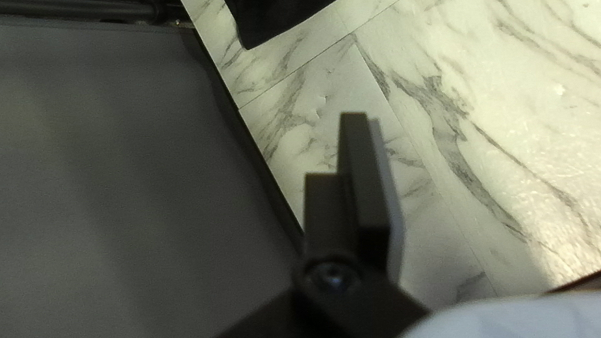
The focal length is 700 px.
**Is it more than 1 m from the camera to the spot at (191,25)? Write 1 for yes and 0 for no.**
0

**distance camera the spot at (517,172)
In m, please.**
Depth: 0.654 m.

**Based on this photo, what's the distance between the spot at (191,25) and the spot at (517,172) (m)?**
About 0.396 m apart.

**Which is closer: the spot at (175,335), the spot at (199,84)?**
the spot at (175,335)

**Depth reading at the spot at (581,322) (m)?**
It's about 0.076 m away.

**What's the 3D distance the spot at (247,36) to the spot at (199,84) (m)?**
I'd say 0.088 m.

**Which one is deeper in the image, the spot at (247,36) or the spot at (170,272)?**
The spot at (247,36) is further away.

